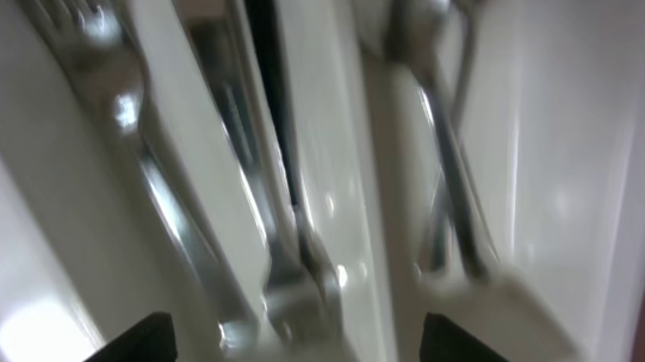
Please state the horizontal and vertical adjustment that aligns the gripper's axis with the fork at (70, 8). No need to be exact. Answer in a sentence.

Move 0.08 m left and 0.07 m up.

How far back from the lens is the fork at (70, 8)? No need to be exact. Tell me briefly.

About 0.13 m from the camera.

